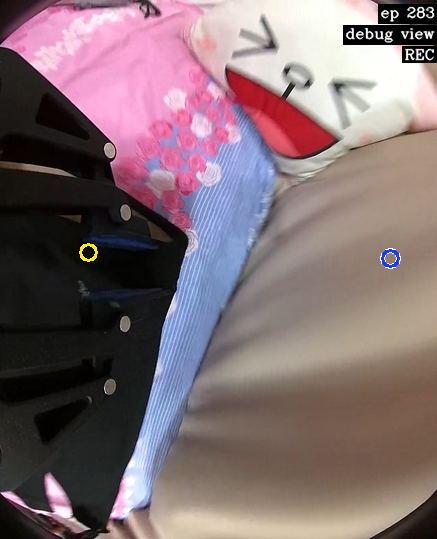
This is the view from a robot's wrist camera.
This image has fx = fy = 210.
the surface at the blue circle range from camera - 167 mm.
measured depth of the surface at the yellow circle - 132 mm.
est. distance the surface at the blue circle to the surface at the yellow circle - 285 mm.
